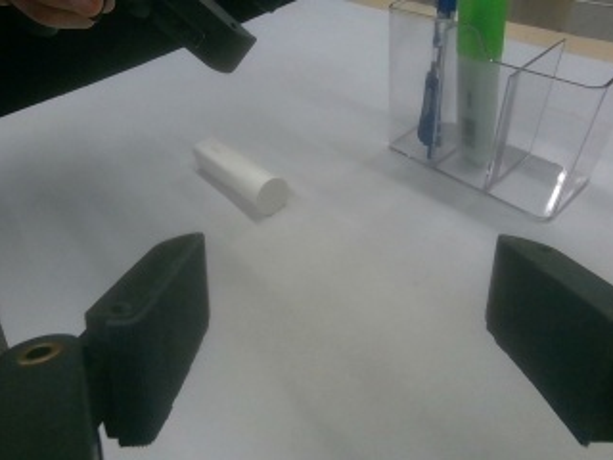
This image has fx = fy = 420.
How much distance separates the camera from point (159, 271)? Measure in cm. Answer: 7.8 centimetres
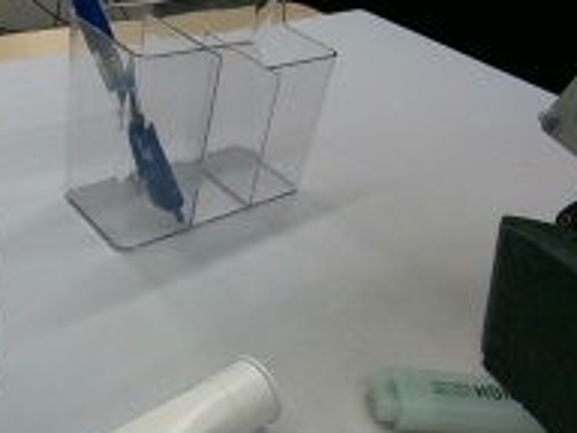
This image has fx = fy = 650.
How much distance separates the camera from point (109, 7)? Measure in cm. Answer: 29.6 centimetres
